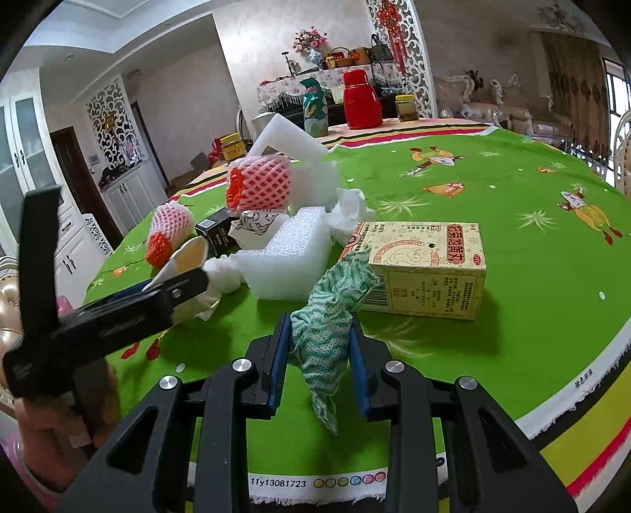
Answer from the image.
What's the camera depth reading for the crumpled green cloth at pixel <331, 316>? Use a full sentence. Answer: The range from the camera to the crumpled green cloth at pixel <331, 316> is 11.2 centimeters.
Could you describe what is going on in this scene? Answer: A pair of black gripper jaws holds a piece of cloth above a table in a home with ornate furniture. The table is cluttered with packaging, foam pieces and a box, and a hand is visible at the left edge holding another black device. Cabinets, chairs and a curtained window fill the background.
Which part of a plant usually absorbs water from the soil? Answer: The roots.
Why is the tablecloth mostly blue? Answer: It isn't; it's mostly green.
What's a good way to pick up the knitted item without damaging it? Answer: Grip it gently so the knit doesn't snag.
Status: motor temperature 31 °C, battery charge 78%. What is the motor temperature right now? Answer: 31 °C
